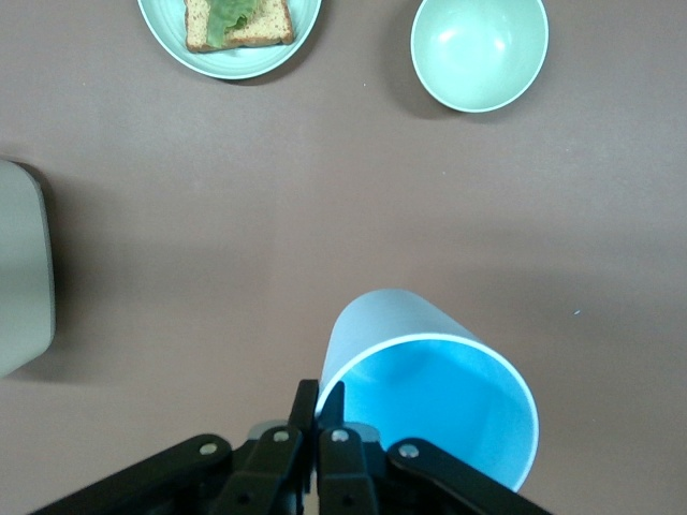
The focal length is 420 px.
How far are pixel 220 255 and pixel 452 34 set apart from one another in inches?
14.47

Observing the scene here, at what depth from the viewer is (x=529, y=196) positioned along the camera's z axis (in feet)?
1.622

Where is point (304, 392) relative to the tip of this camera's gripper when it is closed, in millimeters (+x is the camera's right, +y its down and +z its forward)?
(-5, -16, -16)

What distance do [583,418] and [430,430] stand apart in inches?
19.22

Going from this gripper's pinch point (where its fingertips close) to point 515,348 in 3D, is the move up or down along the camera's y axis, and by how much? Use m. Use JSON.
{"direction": "down", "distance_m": 0.049}

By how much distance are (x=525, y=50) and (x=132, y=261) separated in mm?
513

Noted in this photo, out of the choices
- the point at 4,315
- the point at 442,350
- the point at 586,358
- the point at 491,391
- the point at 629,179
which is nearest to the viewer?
the point at 491,391

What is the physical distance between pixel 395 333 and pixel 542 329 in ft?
1.525

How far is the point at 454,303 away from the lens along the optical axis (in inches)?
20.65

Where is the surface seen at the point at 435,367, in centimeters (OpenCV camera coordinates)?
(4.5, 5.4, 21.1)

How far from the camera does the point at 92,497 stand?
3.58 inches

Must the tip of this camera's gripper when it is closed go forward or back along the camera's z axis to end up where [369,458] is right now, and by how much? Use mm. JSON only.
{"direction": "back", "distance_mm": 50}

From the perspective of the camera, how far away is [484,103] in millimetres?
439

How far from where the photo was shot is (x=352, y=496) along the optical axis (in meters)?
0.086

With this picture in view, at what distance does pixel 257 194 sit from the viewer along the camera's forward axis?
50.1cm

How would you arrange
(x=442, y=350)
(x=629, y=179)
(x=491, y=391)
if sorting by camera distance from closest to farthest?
1. (x=491, y=391)
2. (x=442, y=350)
3. (x=629, y=179)

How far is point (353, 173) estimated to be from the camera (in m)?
0.493

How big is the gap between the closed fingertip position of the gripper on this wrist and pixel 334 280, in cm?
35.9

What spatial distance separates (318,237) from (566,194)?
301 millimetres

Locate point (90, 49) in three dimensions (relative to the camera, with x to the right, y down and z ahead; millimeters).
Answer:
(-291, -241, 469)

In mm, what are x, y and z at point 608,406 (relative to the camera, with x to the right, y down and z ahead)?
(350, 193, 552)

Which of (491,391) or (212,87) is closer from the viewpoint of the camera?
(491,391)

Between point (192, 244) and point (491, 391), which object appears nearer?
point (491, 391)

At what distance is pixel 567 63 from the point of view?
0.462m

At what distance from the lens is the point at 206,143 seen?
0.489 metres

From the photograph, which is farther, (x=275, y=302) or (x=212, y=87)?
(x=275, y=302)

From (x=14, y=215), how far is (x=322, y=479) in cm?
51.6
